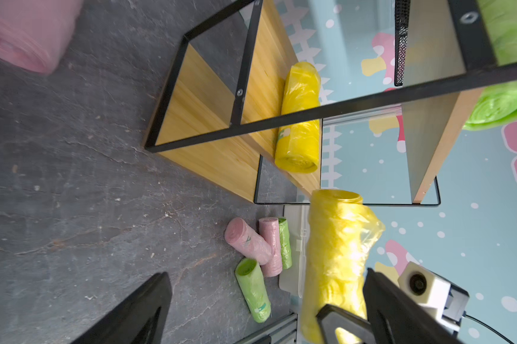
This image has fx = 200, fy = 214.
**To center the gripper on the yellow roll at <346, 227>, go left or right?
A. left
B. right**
B

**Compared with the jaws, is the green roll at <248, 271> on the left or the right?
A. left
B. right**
A

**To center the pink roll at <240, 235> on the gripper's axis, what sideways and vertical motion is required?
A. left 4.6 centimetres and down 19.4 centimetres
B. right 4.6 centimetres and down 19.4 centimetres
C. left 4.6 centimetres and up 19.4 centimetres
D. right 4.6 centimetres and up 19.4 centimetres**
A

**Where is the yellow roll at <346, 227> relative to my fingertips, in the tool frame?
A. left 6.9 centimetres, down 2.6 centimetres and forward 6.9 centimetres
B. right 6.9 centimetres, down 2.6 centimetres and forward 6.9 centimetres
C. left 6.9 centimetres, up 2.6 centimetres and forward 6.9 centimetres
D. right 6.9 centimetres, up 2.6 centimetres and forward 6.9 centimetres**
B

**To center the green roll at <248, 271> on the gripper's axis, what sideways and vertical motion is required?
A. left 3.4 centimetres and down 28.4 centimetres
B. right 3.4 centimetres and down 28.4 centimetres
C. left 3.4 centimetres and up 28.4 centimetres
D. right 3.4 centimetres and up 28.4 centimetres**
A

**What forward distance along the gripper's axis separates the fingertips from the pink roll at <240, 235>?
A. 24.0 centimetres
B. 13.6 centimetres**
A

